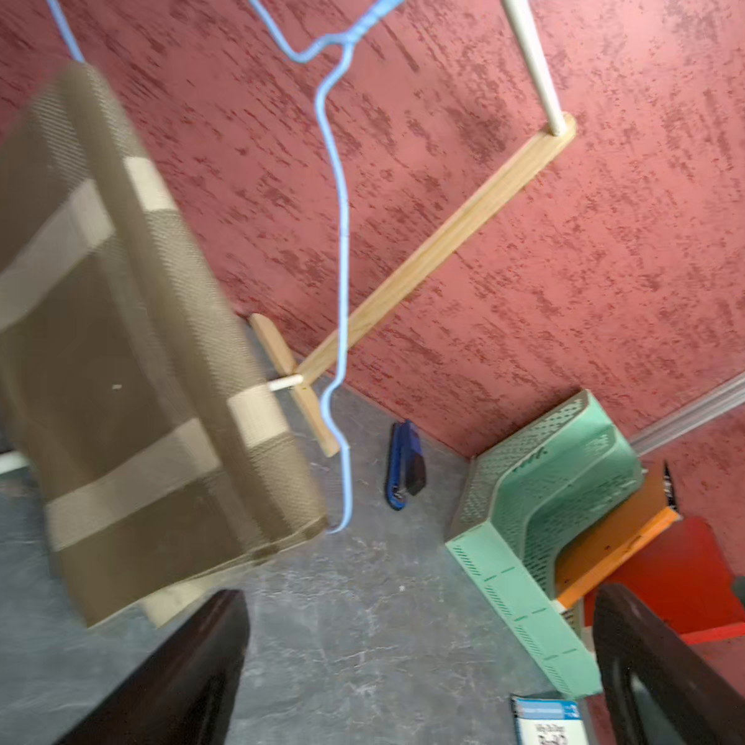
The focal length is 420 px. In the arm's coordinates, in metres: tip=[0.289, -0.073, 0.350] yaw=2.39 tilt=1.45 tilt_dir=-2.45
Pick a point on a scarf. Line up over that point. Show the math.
Scarf: pixel (119, 361)
Spot straight below the gripper: below the picture
Gap right in the picture: about -0.088 m
Gap up in the picture: about 0.169 m
Picture right, in the arm's axes = (cos(yaw), sin(yaw)) = (cos(2.39), sin(2.39)) = (-0.731, 0.683)
Picture up, in the arm's axes = (-sin(yaw), cos(yaw)) = (-0.683, -0.731)
Move = gap right * picture right + gap up * picture up = -0.088 * (-0.731, 0.683) + 0.169 * (-0.683, -0.731) = (-0.051, -0.184) m
New position = tip + move = (0.289, -0.073) + (-0.051, -0.184) = (0.238, -0.257) m
Distance to move = sqrt((-0.051)^2 + (-0.184)^2) = 0.191 m
Lined up before the move (within 0.02 m)? 0.191 >= 0.02, so no
